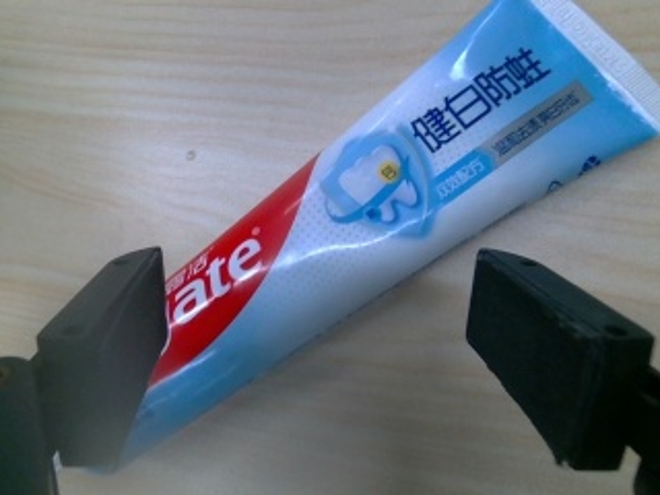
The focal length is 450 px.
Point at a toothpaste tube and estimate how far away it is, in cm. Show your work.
Location: (531, 100)
Opposite edges: (170, 316), (615, 45)
Span in pixels = sqrt((615 - 170)^2 + (316 - 45)^2) = 521 px
Actual span ≈ 14.1 cm
Depth = focal length * actual span / span in pixels = 450 * 14.1 / 521 = 12.2 cm
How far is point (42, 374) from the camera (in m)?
0.066
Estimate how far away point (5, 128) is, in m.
0.177
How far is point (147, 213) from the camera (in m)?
0.160
